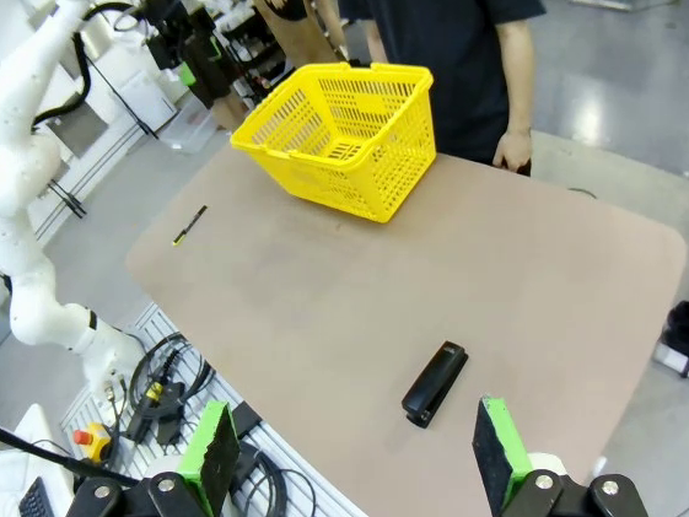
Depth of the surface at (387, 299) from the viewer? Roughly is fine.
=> 71cm, roughly.
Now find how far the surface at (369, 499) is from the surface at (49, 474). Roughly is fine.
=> I get 93cm.
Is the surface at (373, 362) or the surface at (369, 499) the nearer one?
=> Should be the surface at (369, 499).
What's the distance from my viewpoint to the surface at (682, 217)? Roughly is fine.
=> Maybe 149cm.
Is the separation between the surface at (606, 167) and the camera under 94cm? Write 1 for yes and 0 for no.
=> 0
